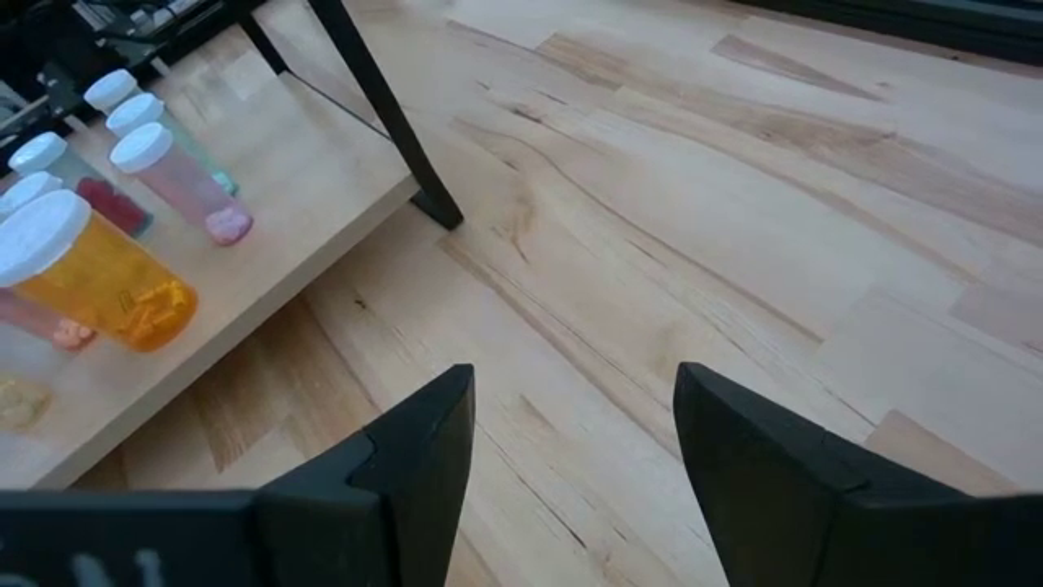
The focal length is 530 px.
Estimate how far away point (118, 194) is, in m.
0.310
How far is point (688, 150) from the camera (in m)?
0.277
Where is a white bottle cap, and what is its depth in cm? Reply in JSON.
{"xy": [142, 147], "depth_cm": 23.5}
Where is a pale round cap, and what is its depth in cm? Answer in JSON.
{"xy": [106, 92], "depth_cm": 33.1}
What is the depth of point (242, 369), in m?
0.285
